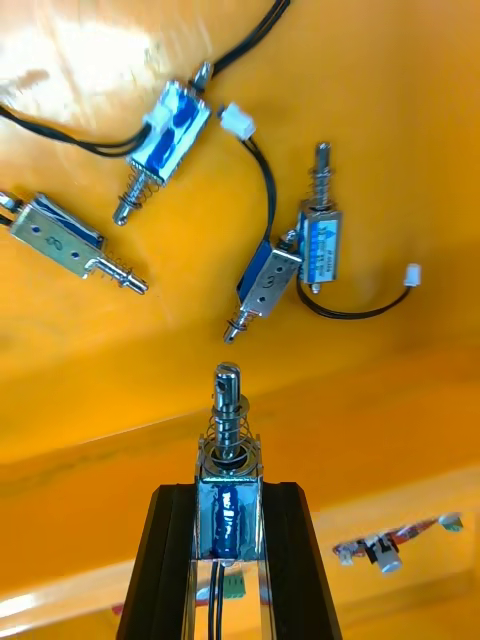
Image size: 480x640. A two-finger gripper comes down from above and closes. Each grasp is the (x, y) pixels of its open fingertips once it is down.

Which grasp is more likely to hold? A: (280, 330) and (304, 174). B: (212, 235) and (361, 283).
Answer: B

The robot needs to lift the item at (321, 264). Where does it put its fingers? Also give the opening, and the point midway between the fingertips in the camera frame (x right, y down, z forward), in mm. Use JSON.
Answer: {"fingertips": [[232, 238], [343, 284]], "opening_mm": 54, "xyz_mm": [25, -20, 164]}

